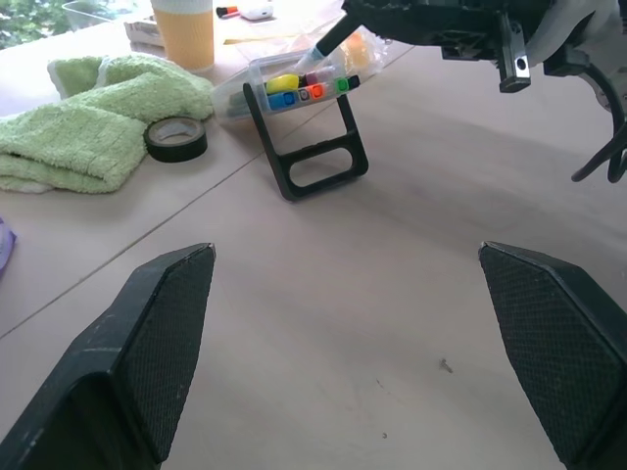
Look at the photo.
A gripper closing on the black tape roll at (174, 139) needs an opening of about 1.9 inches.
